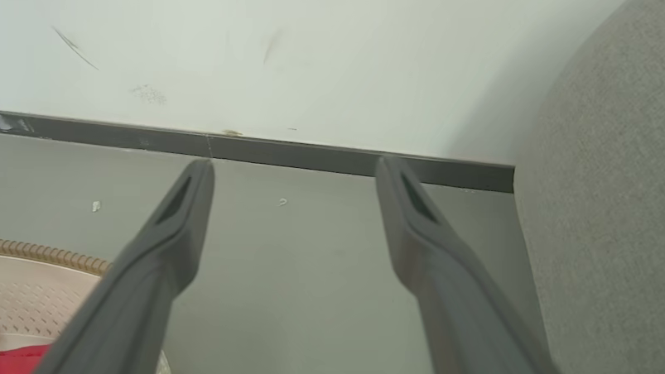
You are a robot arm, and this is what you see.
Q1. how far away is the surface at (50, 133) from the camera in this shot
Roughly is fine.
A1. Looks like 22 in.

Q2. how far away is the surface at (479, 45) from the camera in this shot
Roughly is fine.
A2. Looks like 15 in.

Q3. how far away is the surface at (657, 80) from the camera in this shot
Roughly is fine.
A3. Looks like 9 in.

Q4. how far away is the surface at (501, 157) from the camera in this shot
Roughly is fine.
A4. Looks like 20 in.

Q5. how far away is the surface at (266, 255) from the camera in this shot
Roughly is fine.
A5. Looks like 19 in.

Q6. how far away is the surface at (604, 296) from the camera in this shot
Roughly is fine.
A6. Looks like 10 in.

